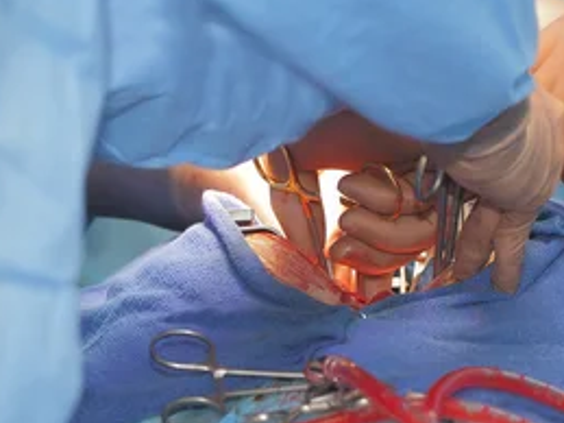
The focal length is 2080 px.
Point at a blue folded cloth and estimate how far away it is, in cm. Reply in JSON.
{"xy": [440, 332], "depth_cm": 119.3}
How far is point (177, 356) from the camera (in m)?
1.189
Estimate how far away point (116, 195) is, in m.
1.388
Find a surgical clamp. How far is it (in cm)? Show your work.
Position in the image: (443, 212)
Edge pixels: (425, 155), (449, 269)
Size in the image = √((449 - 425)² + (269 - 155)²) = 116 px
Physical size ≈ 6.7 cm
Distance = focal length × physical size / size in the image = 2080 × 6.7 / 116 = 120.1 cm
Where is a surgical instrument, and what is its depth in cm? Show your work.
Position in the image: (218, 376)
Edge pixels: (151, 360), (321, 384)
Size in the image = √((321 - 151)² + (384 - 360)²) = 172 px
Physical size ≈ 9.5 cm
Distance = focal length × physical size / size in the image = 2080 × 9.5 / 172 = 114.9 cm
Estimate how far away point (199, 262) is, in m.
1.209
